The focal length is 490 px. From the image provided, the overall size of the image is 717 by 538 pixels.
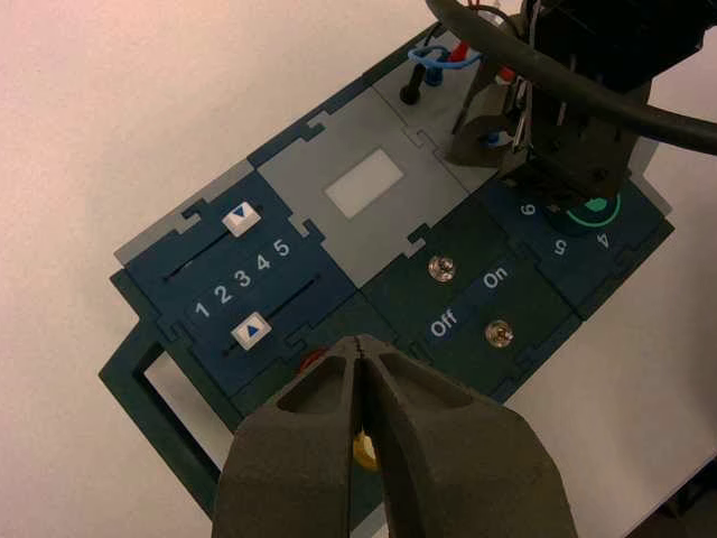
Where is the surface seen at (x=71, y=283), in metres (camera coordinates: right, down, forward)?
(-0.215, 0.011, 0.348)

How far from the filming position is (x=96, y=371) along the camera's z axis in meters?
0.339

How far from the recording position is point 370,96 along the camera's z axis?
326 millimetres

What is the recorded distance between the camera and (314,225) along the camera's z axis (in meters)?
0.301

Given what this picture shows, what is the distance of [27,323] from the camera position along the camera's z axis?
0.337 m

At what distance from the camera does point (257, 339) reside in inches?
10.70

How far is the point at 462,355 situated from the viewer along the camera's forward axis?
30.0cm

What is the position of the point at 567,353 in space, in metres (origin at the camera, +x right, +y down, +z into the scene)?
(0.171, 0.070, 0.409)

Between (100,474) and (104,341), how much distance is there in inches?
3.68

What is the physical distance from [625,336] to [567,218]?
16.6 cm

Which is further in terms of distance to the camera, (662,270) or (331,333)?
(662,270)

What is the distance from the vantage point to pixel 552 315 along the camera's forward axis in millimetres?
316

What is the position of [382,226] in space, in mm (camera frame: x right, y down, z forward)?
(15, -26, 309)

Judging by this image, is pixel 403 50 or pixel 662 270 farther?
pixel 662 270

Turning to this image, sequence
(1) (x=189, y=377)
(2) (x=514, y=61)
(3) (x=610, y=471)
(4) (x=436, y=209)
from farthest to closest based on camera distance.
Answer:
(3) (x=610, y=471), (4) (x=436, y=209), (1) (x=189, y=377), (2) (x=514, y=61)

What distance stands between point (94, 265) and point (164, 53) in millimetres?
188

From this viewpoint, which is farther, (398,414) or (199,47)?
(199,47)

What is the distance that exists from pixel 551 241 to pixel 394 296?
4.45 inches

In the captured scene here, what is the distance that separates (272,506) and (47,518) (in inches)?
13.58

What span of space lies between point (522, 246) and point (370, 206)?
0.102 metres

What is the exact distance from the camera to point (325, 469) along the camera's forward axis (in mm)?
72

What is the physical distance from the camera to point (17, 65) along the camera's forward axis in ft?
1.227

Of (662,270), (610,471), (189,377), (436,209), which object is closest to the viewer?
(189,377)
